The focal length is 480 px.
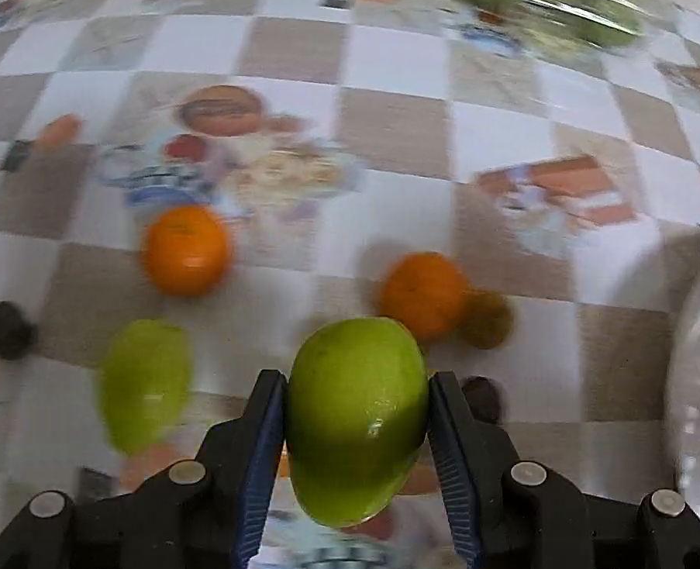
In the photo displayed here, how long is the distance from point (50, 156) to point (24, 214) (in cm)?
4.0

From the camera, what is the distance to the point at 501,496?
72 mm

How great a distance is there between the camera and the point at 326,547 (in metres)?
0.173

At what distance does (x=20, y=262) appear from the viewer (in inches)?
8.22

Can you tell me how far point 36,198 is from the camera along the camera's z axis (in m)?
0.224

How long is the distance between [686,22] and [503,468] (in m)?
0.541

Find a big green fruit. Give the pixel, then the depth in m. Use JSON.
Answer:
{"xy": [356, 418], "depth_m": 0.099}

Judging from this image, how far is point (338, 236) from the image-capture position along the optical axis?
0.229 meters

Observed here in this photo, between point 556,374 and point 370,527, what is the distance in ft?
0.363

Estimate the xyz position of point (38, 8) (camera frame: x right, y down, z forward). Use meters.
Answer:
(-0.269, -0.232, 0.292)

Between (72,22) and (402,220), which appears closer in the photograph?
(402,220)

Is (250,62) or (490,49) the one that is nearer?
(250,62)

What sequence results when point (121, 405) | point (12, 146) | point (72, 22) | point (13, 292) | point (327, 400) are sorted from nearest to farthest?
point (327, 400) → point (121, 405) → point (13, 292) → point (12, 146) → point (72, 22)

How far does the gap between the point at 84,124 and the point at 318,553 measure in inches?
10.36

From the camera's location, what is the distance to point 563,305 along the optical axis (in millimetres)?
224

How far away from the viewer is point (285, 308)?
0.700 feet

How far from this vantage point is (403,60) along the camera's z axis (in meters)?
0.281

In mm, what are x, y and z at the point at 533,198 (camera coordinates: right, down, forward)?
(102, -47, 248)
